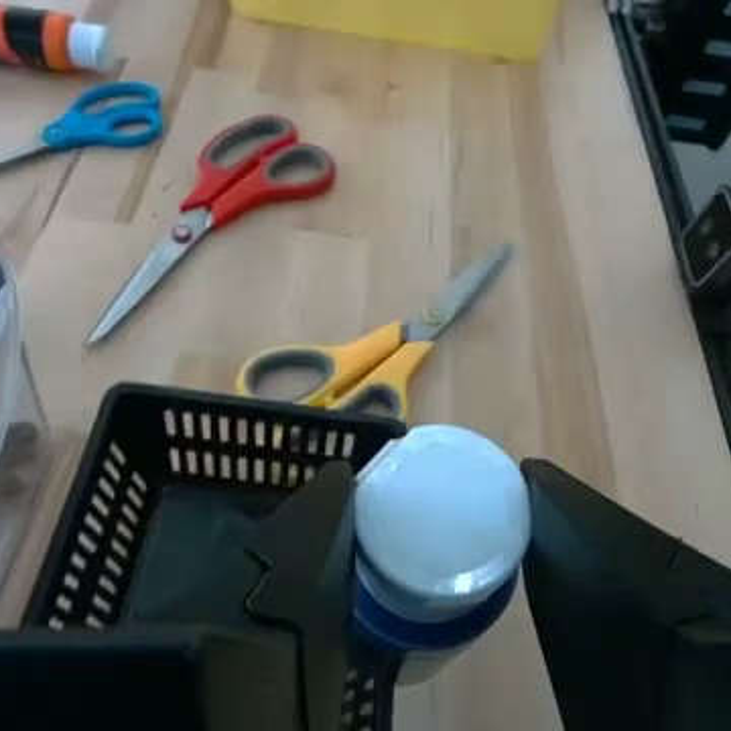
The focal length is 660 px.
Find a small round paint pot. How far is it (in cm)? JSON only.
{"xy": [435, 530], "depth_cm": 9.2}
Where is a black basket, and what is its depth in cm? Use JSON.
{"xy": [161, 488], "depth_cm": 27.0}
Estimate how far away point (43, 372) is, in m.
0.30
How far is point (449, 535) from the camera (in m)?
0.09
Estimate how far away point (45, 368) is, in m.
0.30
